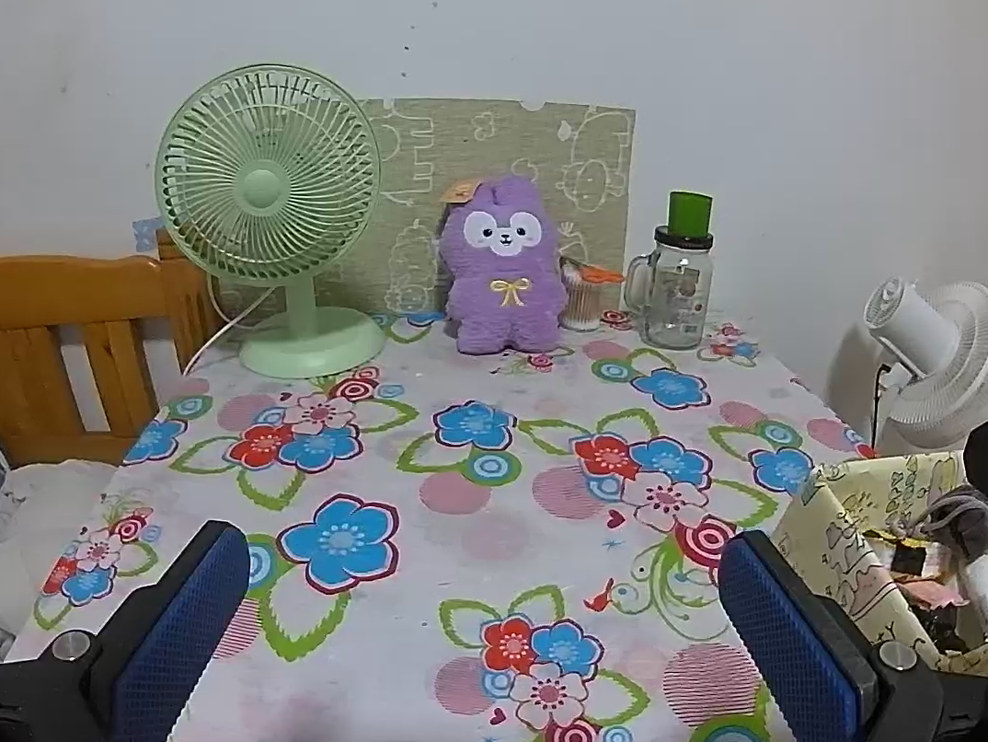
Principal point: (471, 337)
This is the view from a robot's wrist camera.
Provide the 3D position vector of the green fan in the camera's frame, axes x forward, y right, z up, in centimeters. [44.8, -18.4, 16.3]
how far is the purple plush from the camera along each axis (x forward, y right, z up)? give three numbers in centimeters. [62.4, 3.0, 7.5]
